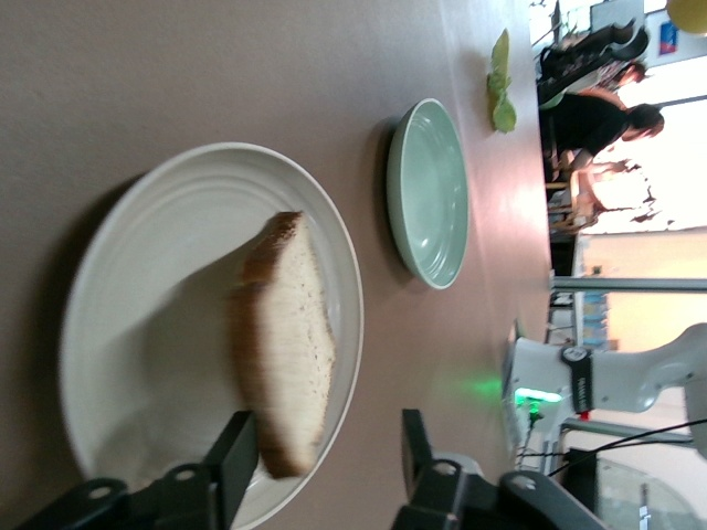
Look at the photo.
Q: The gripper tips — how far from the beige plate at x=145, y=244? Report lengths in inches. Number only.
A: 4.5
